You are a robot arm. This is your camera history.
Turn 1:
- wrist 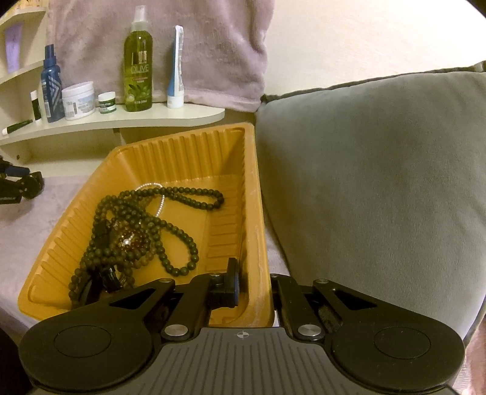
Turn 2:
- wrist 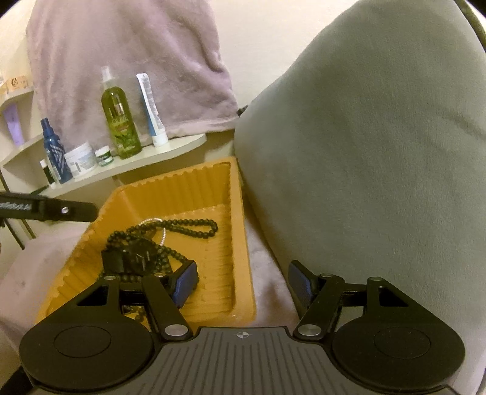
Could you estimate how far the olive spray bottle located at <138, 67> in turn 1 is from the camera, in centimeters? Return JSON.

{"result_cm": 26.4}

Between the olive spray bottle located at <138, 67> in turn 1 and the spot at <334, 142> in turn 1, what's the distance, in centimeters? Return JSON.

{"result_cm": 29.0}

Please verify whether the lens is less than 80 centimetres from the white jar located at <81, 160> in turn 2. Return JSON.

{"result": true}

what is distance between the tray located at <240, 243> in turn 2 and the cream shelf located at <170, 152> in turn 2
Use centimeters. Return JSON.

{"result_cm": 22.4}

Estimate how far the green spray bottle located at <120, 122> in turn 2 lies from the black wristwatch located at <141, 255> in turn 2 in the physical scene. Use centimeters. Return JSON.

{"result_cm": 24.4}

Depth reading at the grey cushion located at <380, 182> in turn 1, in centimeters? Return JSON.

{"result_cm": 15.6}

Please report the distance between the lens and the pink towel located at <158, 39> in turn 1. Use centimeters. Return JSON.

{"result_cm": 26.8}

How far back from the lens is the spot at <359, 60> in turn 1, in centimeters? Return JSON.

{"result_cm": 34.6}

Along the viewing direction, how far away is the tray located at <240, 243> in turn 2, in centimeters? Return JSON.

{"result_cm": 17.3}

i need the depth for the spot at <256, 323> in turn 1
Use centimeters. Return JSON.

{"result_cm": 8.4}

